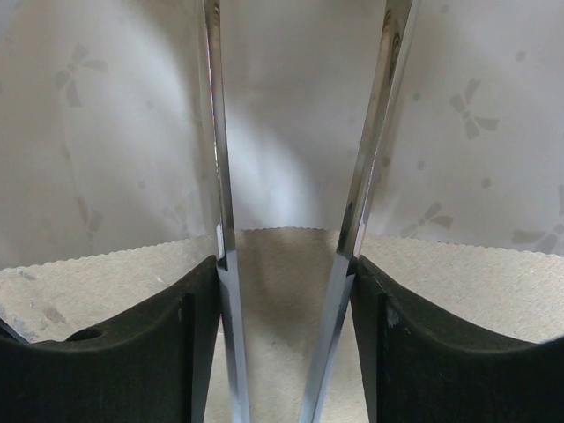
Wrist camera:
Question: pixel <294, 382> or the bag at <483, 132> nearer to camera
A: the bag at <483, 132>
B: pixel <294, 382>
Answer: A

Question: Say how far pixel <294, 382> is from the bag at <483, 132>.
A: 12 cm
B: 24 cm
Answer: A

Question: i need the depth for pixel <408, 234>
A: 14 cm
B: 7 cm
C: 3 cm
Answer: A

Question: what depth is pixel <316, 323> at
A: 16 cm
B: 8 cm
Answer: A

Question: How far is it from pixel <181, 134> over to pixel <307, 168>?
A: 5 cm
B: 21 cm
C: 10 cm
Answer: A

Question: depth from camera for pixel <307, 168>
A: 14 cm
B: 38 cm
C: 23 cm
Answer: A

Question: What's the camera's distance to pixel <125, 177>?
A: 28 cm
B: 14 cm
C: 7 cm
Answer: B

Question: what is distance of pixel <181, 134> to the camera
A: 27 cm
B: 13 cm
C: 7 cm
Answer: B

